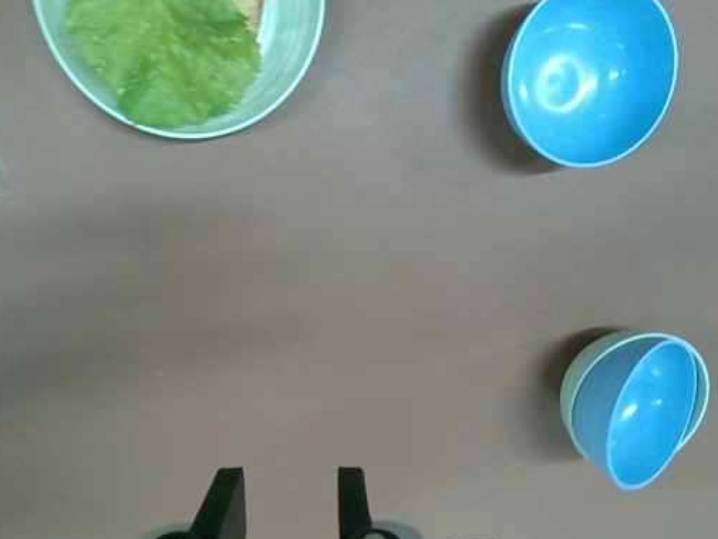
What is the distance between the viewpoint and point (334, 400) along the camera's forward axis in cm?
50.0

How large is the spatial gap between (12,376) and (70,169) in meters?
0.182

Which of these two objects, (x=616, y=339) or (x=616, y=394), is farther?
(x=616, y=339)

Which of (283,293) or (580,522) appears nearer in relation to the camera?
(283,293)

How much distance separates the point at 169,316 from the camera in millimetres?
455

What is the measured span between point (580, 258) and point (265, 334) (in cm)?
29.3

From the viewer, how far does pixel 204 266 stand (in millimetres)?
451

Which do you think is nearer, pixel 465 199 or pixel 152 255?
pixel 152 255

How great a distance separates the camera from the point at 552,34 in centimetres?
44.9

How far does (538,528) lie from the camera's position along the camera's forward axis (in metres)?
0.576

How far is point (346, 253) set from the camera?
47.1cm

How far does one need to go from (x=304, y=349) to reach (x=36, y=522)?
293 mm

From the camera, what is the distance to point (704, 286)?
54.5 centimetres

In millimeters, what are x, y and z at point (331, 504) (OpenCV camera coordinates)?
(-26, 227, 524)

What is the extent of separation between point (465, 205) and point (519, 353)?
152 millimetres

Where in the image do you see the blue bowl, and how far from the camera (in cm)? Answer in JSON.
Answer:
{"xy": [646, 413], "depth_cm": 53.0}

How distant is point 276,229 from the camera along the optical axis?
45.6 centimetres

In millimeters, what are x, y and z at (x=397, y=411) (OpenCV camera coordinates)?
(35, 133, 514)

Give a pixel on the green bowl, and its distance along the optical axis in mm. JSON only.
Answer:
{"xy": [573, 384], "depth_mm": 491}
